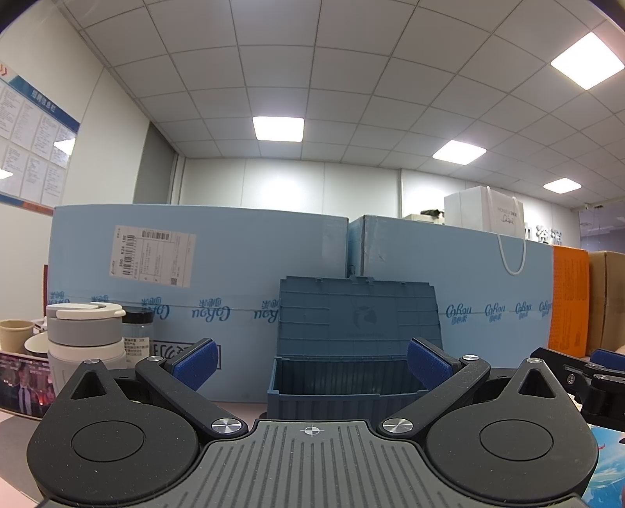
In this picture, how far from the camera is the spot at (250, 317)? around 38.3 centimeters
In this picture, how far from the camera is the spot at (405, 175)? around 413.5 centimeters
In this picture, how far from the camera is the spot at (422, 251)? around 40.6 centimeters
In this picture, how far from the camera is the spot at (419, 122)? around 274.2 centimeters
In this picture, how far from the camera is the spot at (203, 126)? around 300.9 centimeters
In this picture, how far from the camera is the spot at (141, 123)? around 251.7 centimeters
